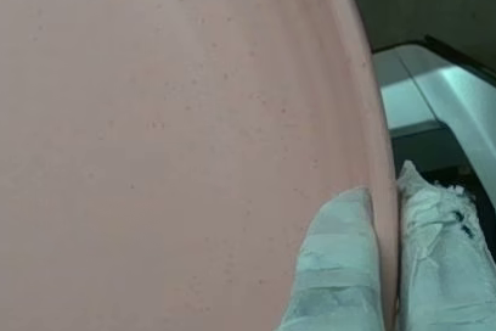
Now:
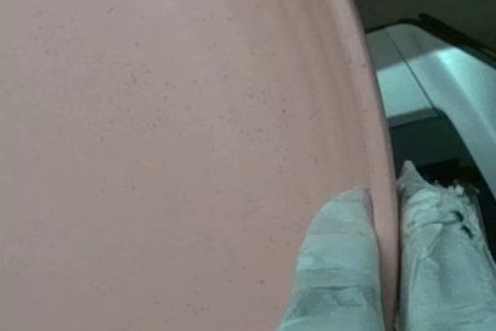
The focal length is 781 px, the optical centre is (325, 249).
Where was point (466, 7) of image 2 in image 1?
[465, 30]
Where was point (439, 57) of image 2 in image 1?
[442, 74]
